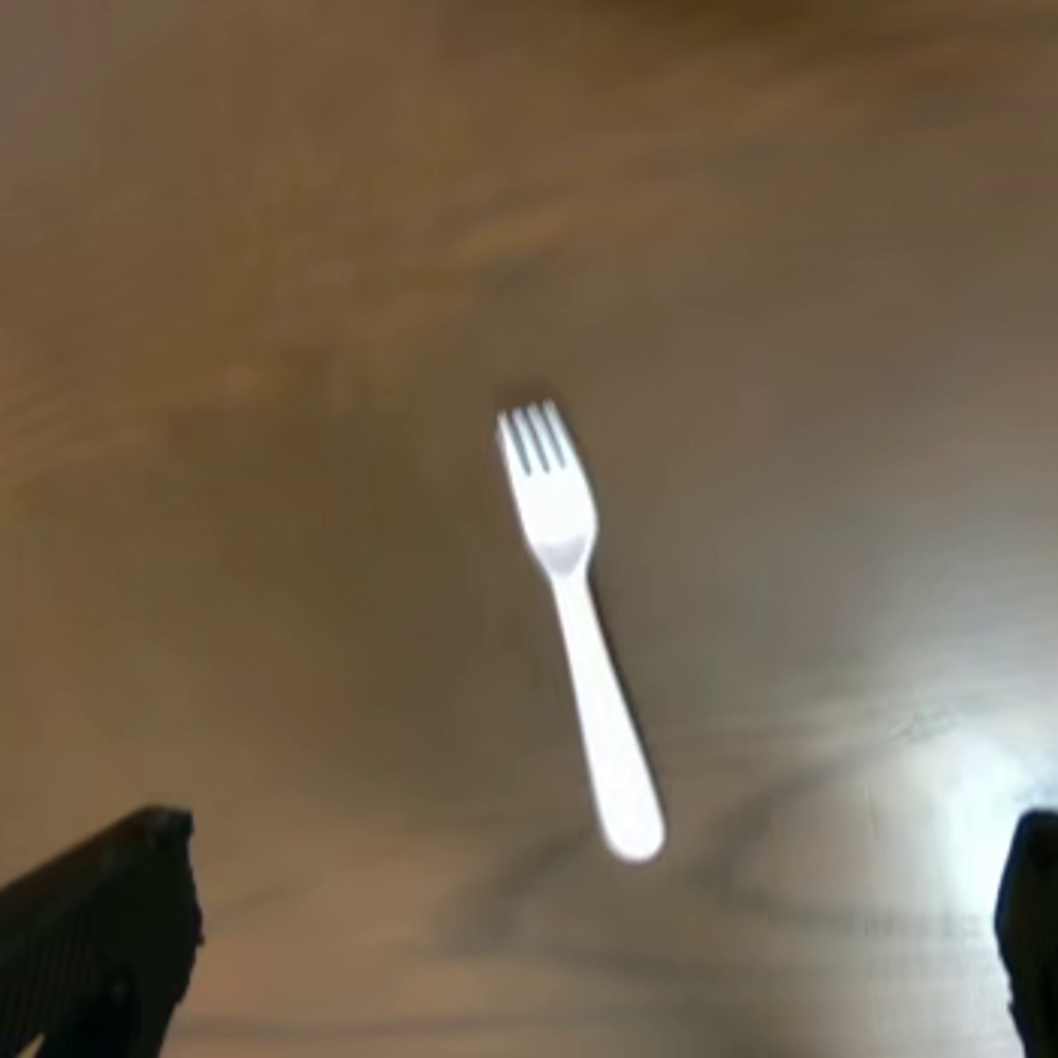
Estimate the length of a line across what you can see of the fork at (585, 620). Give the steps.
Physical span ≈ 15.8 cm
Endpoints: (529, 408), (648, 856)
Span in the image = √((648 - 529)² + (856 - 408)²) = 464 px
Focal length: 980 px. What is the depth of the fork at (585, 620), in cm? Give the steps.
Distance from the camera = focal length × physical span / span in the image = 980 × 15.8 / 464 = 33.4 cm
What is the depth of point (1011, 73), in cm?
26.6
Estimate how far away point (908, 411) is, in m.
0.29
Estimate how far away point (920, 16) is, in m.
0.27
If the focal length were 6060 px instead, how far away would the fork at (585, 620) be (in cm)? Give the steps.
Distance from the camera = focal length × physical span / span in the image = 6060 × 15.8 / 464 = 206.4 cm
